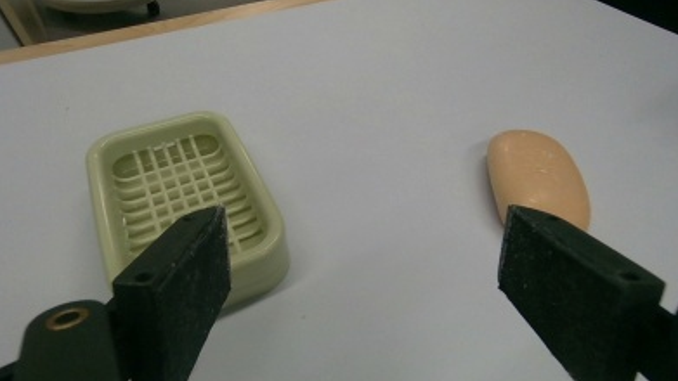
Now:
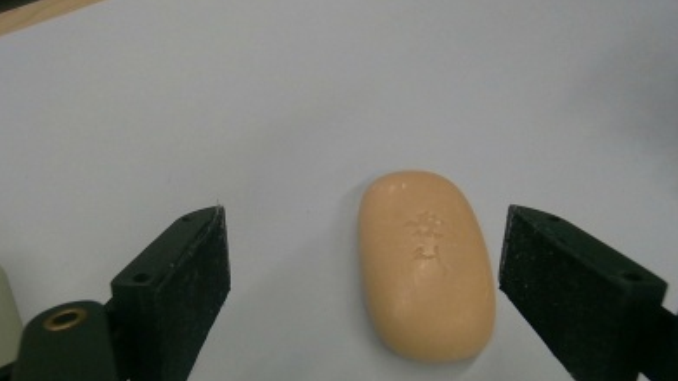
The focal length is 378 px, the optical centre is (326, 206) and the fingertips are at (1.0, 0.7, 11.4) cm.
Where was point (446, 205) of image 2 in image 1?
[553, 151]
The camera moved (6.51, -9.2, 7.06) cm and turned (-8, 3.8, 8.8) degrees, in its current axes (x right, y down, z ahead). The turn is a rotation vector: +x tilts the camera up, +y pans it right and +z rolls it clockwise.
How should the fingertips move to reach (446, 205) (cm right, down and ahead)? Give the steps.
In image 1: (553, 151)
Lens distortion: small
Without the rotation = (553, 151) rotated by (8, -3.8, -8.8) degrees = (513, 66)
Shift in y = 66 - 205 = -139 px
Pixels from centre = 66 - 206 = -140 px
Depth = (focal length × move down - pixels from centre × move ahead) / shift = (378 × (-9.2) - (-140) × 7.06) / (-139) = (-3477.6 - (-988.4)) / (-139) = -2489.2 / (-139) = 17.9 cm
Right of the camera = (x - centre x) × depth / focal length = (446 - 326) × 17.9 / 378 = 5.7 cm
Down from the camera = (y - centre y) × depth / focal length = (205 - 206) × 17.9 / 378 = 0.0 cm
Offset = (right, down, depth) - fingertips = (5.7, 0.0, 17.9) - (1.0, 0.7, 11.4) = (4.7, -0.7, 6.5) cm
Between the fingers? no
